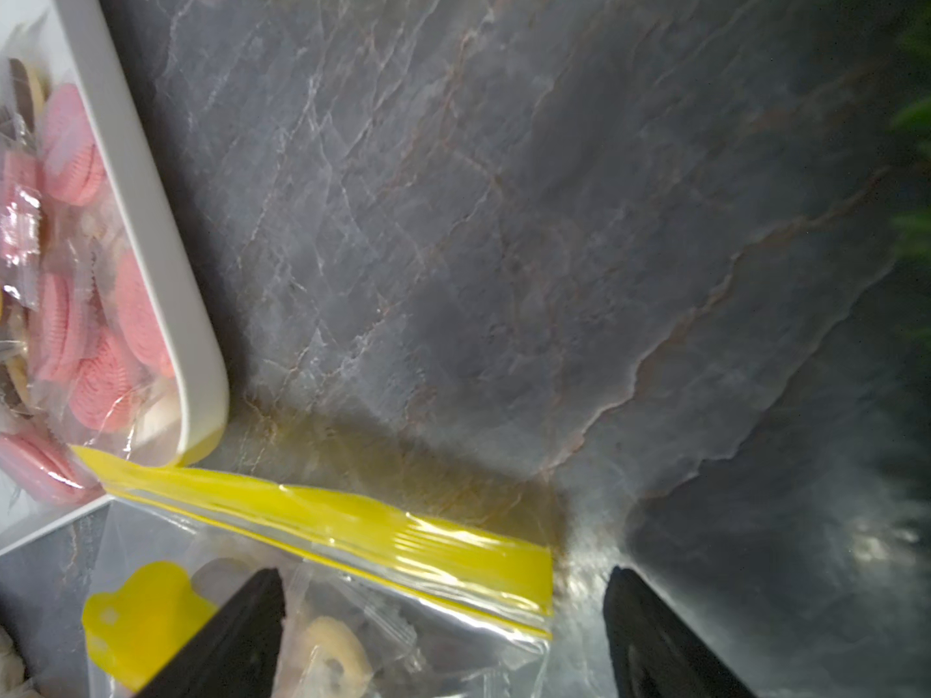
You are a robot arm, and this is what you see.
Locate the ziploc bag located at 417,599 first; is the pink cookie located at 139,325 on its left or right side in the image?
left
To reach the pink cookie, which vertical direction in the picture must the ziploc bag located at 417,599 travel?
up
